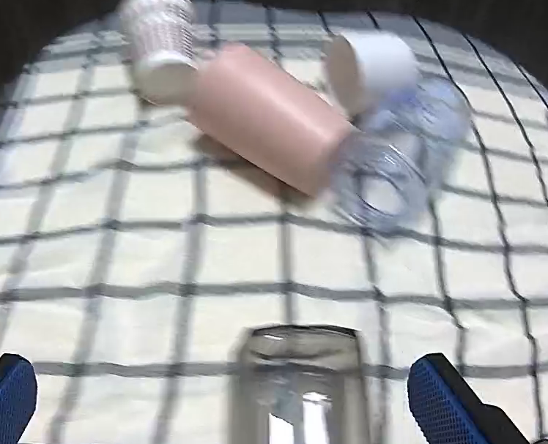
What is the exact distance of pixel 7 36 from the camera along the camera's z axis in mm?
867

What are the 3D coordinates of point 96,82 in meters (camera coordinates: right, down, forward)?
(-0.165, -0.133, 0.387)

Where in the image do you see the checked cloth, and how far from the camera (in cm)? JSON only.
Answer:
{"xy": [154, 246], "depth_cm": 28.8}

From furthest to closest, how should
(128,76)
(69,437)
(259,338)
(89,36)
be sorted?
(89,36) > (128,76) > (259,338) > (69,437)

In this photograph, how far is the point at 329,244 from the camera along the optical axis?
304 mm

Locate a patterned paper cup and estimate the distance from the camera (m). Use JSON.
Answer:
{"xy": [157, 41], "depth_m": 0.343}

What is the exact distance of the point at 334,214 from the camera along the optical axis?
0.320m

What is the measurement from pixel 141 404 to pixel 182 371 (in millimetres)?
30

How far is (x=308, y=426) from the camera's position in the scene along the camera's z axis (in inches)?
9.02

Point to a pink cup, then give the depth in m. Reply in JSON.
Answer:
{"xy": [271, 129], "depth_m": 0.293}

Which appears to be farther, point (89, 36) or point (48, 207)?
point (89, 36)

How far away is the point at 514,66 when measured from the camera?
47.9cm

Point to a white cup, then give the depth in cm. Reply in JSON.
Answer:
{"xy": [374, 66], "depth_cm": 33.6}

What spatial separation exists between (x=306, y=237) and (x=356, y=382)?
105mm

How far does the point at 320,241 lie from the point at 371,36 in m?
0.180

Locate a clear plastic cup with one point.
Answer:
[395,165]

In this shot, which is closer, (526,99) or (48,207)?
(48,207)

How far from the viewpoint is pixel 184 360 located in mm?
245

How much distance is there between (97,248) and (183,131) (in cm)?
12.3

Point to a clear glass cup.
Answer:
(300, 429)

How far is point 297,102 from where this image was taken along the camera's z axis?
29.4cm

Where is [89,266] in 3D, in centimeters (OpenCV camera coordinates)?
(-11.8, 2.9, 27.2)

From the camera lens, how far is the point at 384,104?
309 millimetres
